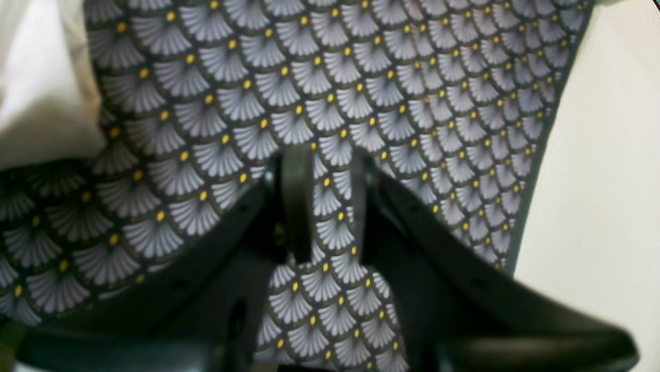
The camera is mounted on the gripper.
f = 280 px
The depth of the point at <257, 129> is 19 cm.
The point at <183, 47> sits 18 cm from the camera.
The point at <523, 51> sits 28 cm from the camera.
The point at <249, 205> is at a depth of 9 cm.
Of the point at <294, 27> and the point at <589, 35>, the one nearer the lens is the point at <294, 27>.
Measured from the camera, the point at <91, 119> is 15 cm away.
